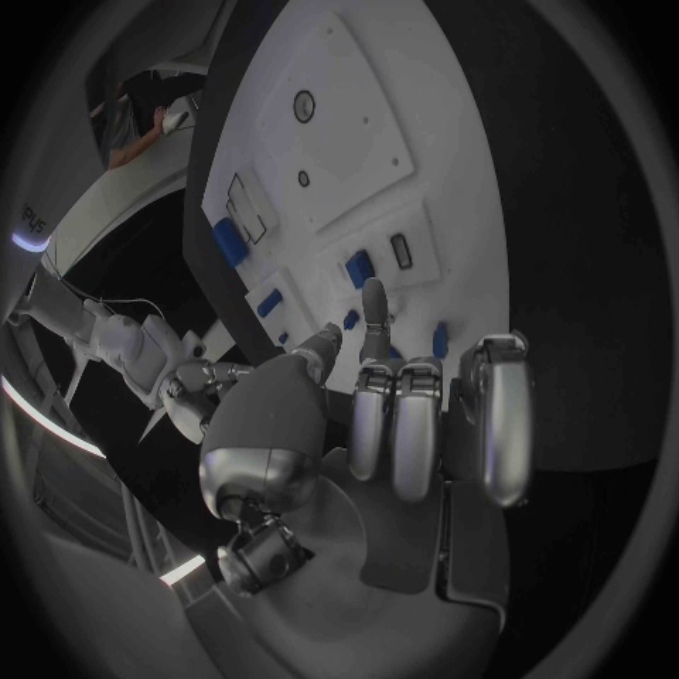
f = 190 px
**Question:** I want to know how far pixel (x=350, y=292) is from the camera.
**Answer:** It's roughly 19.1 cm from the lens.

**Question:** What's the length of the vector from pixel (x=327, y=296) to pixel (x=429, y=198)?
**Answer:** I get 14.5 cm.

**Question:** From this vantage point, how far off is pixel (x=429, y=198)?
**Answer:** 10.9 cm or so.

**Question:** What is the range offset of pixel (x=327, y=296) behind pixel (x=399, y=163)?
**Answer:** 12.7 cm.

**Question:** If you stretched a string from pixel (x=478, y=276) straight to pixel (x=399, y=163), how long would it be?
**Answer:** 8.6 cm or so.

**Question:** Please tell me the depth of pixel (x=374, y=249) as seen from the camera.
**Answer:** Pixel (x=374, y=249) sits about 14.8 cm away.

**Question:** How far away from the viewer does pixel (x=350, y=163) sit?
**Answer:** I'd estimate 11.5 cm.

